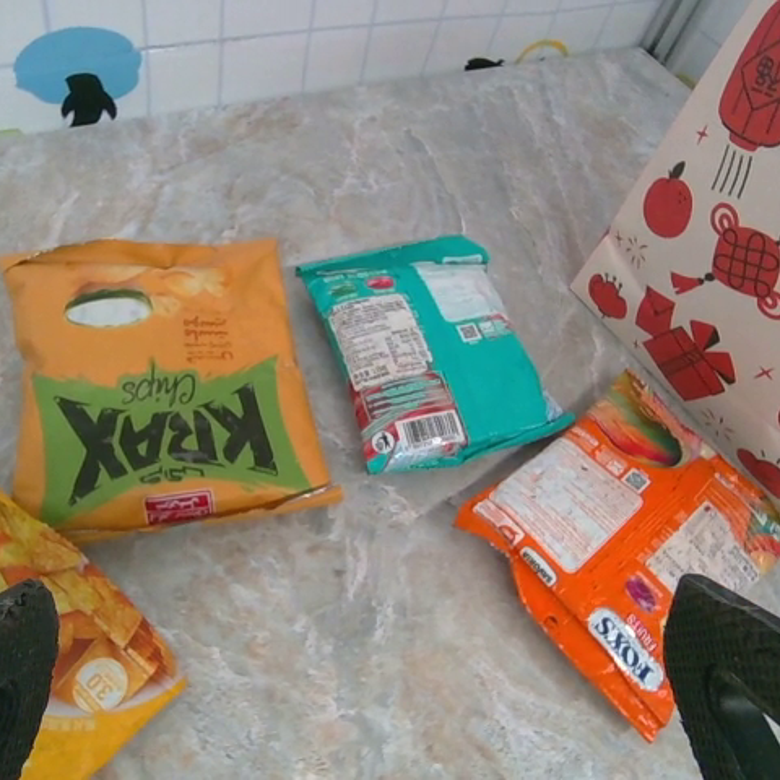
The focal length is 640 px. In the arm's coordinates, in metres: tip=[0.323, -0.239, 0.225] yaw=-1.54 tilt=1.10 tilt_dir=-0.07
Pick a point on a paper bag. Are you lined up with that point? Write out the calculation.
Paper bag: pixel (732, 268)
Spot straight below the gripper: (266, 755)
Error right in the image ≈ 0.220 m
Error up in the image ≈ 0.213 m
Image right, in the arm's axes = (cos(yaw), sin(yaw)) = (cos(-1.54), sin(-1.54)) = (0.031, -1.000)
Image up, in the arm's axes = (-sin(yaw), cos(yaw)) = (1.000, 0.031)
Move = error right × image right + error up × image up = 0.220 × (0.031, -1.000) + 0.213 × (1.000, 0.031) = (0.220, -0.213) m
Goal = tip + move = (0.323, -0.239) + (0.220, -0.213) = (0.543, -0.452) m
Distance to move = √(0.220² + (-0.213)²) = 0.306 m
Lined up (within 0.02 m)? 0.306 ≥ 0.02, so no
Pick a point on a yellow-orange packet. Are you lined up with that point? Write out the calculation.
Yellow-orange packet: pixel (168, 410)
Spot straight below the gripper: (266, 755)
Error right in the image ≈ -0.062 m
Error up in the image ≈ 0.150 m
Image right, in the arm's axes = (cos(yaw), sin(yaw)) = (cos(-1.54), sin(-1.54)) = (0.031, -1.000)
Image up, in the arm's axes = (-sin(yaw), cos(yaw)) = (1.000, 0.031)
Move = error right × image right + error up × image up = -0.062 × (0.031, -1.000) + 0.150 × (1.000, 0.031) = (0.148, 0.067) m
Goal = tip + move = (0.323, -0.239) + (0.148, 0.067) = (0.471, -0.172) m
Distance to move = √(0.148² + 0.067²) = 0.162 m
Lined up (within 0.02 m)? 0.162 ≥ 0.02, so no
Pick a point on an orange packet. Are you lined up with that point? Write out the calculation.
Orange packet: pixel (626, 504)
Spot straight below the gripper: (266, 755)
Error right in the image ≈ 0.180 m
Error up in the image ≈ 0.115 m
Image right, in the arm's axes = (cos(yaw), sin(yaw)) = (cos(-1.54), sin(-1.54)) = (0.031, -1.000)
Image up, in the arm's axes = (-sin(yaw), cos(yaw)) = (1.000, 0.031)
Move = error right × image right + error up × image up = 0.180 × (0.031, -1.000) + 0.115 × (1.000, 0.031) = (0.121, -0.176) m
Goal = tip + move = (0.323, -0.239) + (0.121, -0.176) = (0.444, -0.415) m
Distance to move = √(0.121² + (-0.176)²) = 0.214 m
Lined up (within 0.02 m)? 0.214 ≥ 0.02, so no
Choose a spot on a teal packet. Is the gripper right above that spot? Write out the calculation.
Teal packet: pixel (442, 381)
Spot straight below the gripper: (266, 755)
Error right in the image ≈ 0.084 m
Error up in the image ≈ 0.183 m
Image right, in the arm's axes = (cos(yaw), sin(yaw)) = (cos(-1.54), sin(-1.54)) = (0.031, -1.000)
Image up, in the arm's axes = (-sin(yaw), cos(yaw)) = (1.000, 0.031)
Move = error right × image right + error up × image up = 0.084 × (0.031, -1.000) + 0.183 × (1.000, 0.031) = (0.186, -0.078) m
Goal = tip + move = (0.323, -0.239) + (0.186, -0.078) = (0.509, -0.317) m
Distance to move = √(0.186² + (-0.078)²) = 0.202 m
Lined up (within 0.02 m)? 0.202 ≥ 0.02, so no
